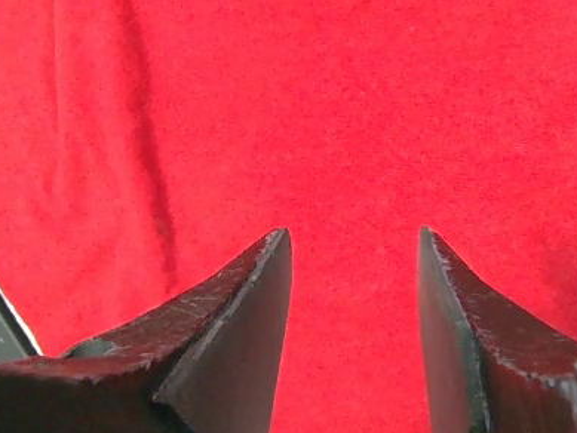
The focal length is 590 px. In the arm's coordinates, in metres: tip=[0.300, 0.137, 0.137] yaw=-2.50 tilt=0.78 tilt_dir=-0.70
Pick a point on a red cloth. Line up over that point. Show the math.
Red cloth: at (540, 40)
Going straight down, the gripper lands at: (423, 179)
Offset right in the image ≈ 0.050 m
Offset up in the image ≈ 0.061 m
Image right, in the arm's axes = (cos(yaw), sin(yaw)) = (cos(-2.50), sin(-2.50)) = (-0.801, -0.598)
Image up, in the arm's axes = (-sin(yaw), cos(yaw)) = (0.598, -0.801)
Move = offset right · image right + offset up · image up = 0.050 · (-0.801, -0.598) + 0.061 · (0.598, -0.801) = (-0.004, -0.079) m
Goal = tip + move = (0.300, 0.137) + (-0.004, -0.079) = (0.296, 0.058) m
Distance to move = √((-0.004)² + (-0.079)²) = 0.079 m
Lined up before the move (within 0.02 m)? 0.079 ≥ 0.02, so no
